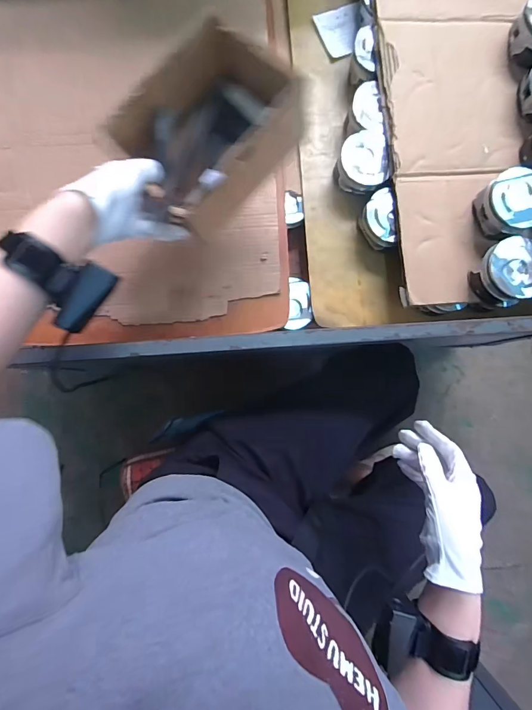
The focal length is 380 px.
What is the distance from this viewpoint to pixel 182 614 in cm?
19.9

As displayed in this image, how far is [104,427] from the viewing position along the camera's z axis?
42.34 inches

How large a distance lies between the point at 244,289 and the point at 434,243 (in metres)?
0.297

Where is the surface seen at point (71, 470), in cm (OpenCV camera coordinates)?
(-56.1, 33.3, 108.7)

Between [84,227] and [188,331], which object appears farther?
[188,331]

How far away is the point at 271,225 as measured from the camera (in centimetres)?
62.2

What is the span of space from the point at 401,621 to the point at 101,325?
1.811ft

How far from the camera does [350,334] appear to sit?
0.461m

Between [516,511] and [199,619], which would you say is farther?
[516,511]

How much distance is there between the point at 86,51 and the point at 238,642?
851 millimetres

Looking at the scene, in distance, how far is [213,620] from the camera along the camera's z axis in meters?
0.205

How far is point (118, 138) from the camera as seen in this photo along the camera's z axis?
42.9cm

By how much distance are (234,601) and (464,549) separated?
262 mm

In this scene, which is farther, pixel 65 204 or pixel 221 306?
pixel 221 306

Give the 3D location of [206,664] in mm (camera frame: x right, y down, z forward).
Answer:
(-30, 154, 188)

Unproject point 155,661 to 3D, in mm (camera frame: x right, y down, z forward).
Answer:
(-50, 138, 170)

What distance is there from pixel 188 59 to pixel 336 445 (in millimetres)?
539

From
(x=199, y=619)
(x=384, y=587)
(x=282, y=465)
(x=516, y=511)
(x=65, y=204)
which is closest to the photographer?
(x=199, y=619)

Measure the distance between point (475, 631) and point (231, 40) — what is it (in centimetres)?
66.4

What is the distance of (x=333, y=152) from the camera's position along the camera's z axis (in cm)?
63.3

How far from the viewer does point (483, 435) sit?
3.700 feet

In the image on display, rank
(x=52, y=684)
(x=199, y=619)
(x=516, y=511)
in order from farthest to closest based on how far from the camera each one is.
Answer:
1. (x=516, y=511)
2. (x=199, y=619)
3. (x=52, y=684)

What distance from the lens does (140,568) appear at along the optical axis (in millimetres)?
229
